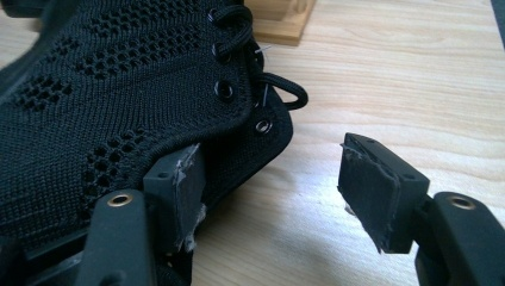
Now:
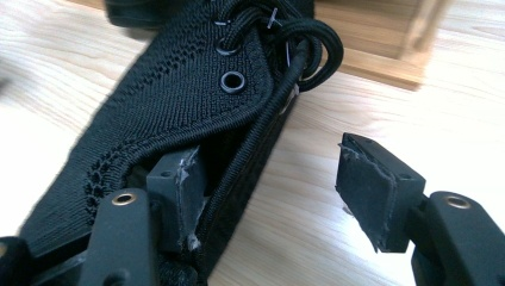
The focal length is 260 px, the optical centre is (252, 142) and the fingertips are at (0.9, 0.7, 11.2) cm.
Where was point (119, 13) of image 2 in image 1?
[13, 3]
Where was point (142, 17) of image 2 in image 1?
[37, 5]
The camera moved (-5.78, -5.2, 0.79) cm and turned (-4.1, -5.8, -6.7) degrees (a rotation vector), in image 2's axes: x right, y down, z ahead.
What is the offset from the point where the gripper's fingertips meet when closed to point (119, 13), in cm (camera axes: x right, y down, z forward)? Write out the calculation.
Match in image 1: (13, 3)
Lens distortion: small
Without the rotation = (13, 3) rotated by (4.1, 5.8, 6.7) degrees = (66, -34)
Parallax in x = 66 - 119 = -53 px
Pixels from centre = 66 - 252 = -186 px
Depth = (focal length * move right - pixels from centre * move ahead) / parallax = (260 * (-5.78) - (-186) * 0.79) / (-53) = (-1502.8 - (-146.94)) / (-53) = -1355.86 / (-53) = 25.6 cm
Right of the camera ≈ -13.2 cm
Down from the camera ≈ -12.9 cm
From the fingertips = (right, down, depth) - fingertips = (-13.2, -12.9, 25.6) - (0.9, 0.7, 11.2) = (-14.1, -13.6, 14.4) cm
Would the fingertips close on that exact spot? no
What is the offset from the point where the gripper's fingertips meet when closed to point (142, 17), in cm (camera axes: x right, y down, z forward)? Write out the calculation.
Match in image 1: (37, 5)
Lens distortion: small
Without the rotation = (37, 5) rotated by (4.1, 5.8, 6.7) degrees = (87, -31)
Parallax in x = 87 - 142 = -55 px
Pixels from centre = 87 - 252 = -165 px
Depth = (focal length * move right - pixels from centre * move ahead) / parallax = (260 * (-5.78) - (-165) * 0.79) / (-55) = (-1502.8 - (-130.35)) / (-55) = -1372.45 / (-55) = 25.0 cm
Right of the camera = (x - centre x) * depth / focal length = (142 - 252) * 25.0 / 260 = -10.6 cm
Down from the camera = (y - centre y) * depth / focal length = (17 - 142) * 25.0 / 260 = -12.0 cm
From the fingertips = (right, down, depth) - fingertips = (-10.6, -12.0, 25.0) - (0.9, 0.7, 11.2) = (-11.5, -12.7, 13.8) cm
Would the fingertips close on that exact spot? no
